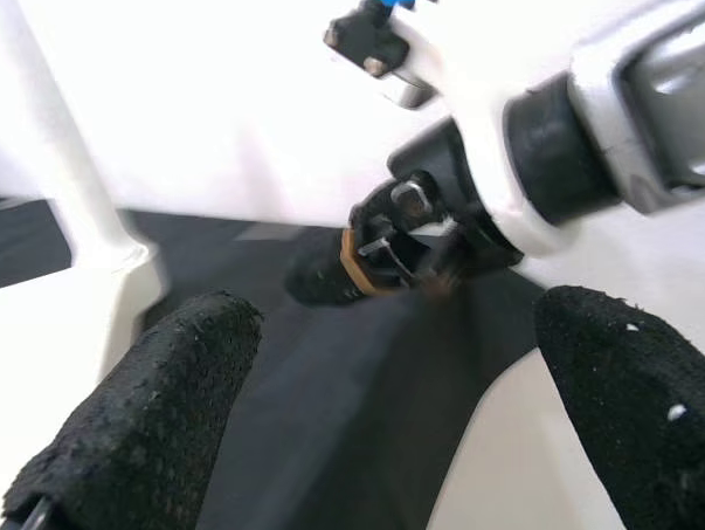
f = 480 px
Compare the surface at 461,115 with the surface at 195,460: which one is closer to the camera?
The surface at 195,460.

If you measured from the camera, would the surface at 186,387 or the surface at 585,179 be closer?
The surface at 186,387.

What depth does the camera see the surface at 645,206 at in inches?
5.1 inches.

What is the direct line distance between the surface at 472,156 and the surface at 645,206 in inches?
2.0 inches.

